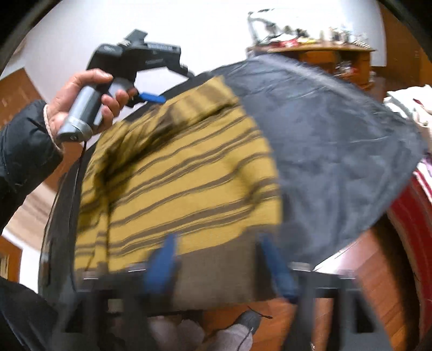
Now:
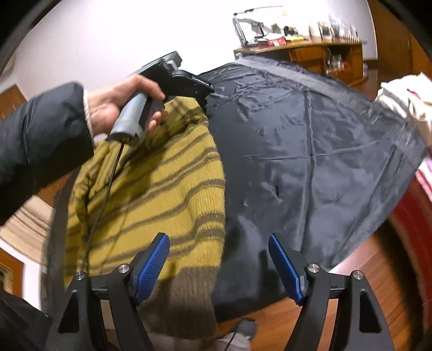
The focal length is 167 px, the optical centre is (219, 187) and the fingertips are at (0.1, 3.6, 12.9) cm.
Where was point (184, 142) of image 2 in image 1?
[221, 122]
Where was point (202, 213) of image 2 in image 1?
[262, 177]
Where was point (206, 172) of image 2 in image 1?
[255, 146]
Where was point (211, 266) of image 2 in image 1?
[275, 222]
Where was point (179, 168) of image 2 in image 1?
[221, 143]
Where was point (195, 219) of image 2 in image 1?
[253, 184]
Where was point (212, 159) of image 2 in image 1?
[258, 136]
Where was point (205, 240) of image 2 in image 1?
[268, 200]
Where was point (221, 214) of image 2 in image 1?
[278, 179]
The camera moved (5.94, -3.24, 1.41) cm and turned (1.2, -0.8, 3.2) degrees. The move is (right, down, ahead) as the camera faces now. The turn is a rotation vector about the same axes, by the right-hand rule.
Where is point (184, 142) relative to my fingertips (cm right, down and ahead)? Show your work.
Match in image 1: (221, 122)
Lens distortion: small
With the camera's turn undone = (221, 122) rotated by (-1.2, 0.8, -3.2) degrees = (220, 126)
Disparity in x = 220 - 184 = 36 px
Pixels from centre = 220 - 219 = 1 px
Depth = (focal length * move right - pixels from centre * move ahead) / disparity = (167 * 5.94 - 1 * 1.41) / 36 = (991.98 - 1.41) / 36 = 990.57 / 36 = 27.5 cm
Right of the camera: about -6.1 cm
Down from the camera: about -7.8 cm
Offset = (right, down, depth) - fingertips = (-6.1, -7.8, 27.5) - (0.1, 3.6, 12.9) = (-6.2, -11.4, 14.6) cm
Between the fingers? no
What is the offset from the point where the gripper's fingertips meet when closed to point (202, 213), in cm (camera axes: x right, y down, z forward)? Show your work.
Match in image 1: (262, 177)
Lens distortion: small
With the camera's turn undone = (262, 177) rotated by (-1.2, 0.8, -3.2) degrees = (264, 178)
Disparity in x = 264 - 202 = 62 px
Pixels from centre = 264 - 219 = 45 px
Depth = (focal length * move right - pixels from centre * move ahead) / disparity = (167 * 5.94 - 45 * 1.41) / 62 = (991.98 - 63.45) / 62 = 928.53 / 62 = 15.0 cm
Right of the camera = (x - centre x) * depth / focal length = (202 - 219) * 15.0 / 167 = -1.5 cm
Down from the camera = (y - centre y) * depth / focal length = (213 - 187) * 15.0 / 167 = 2.3 cm
Offset = (right, down, depth) - fingertips = (-1.5, 2.3, 15.0) - (0.1, 3.6, 12.9) = (-1.6, -1.3, 2.1) cm
Between the fingers? no
